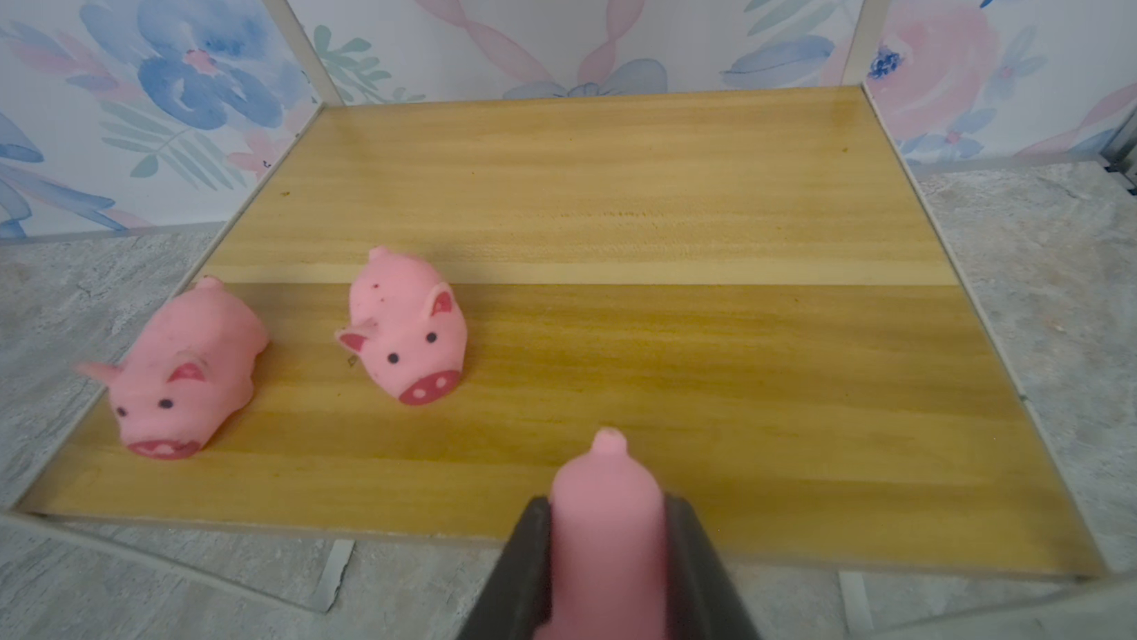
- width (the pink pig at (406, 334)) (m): 0.039
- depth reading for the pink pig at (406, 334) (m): 0.132
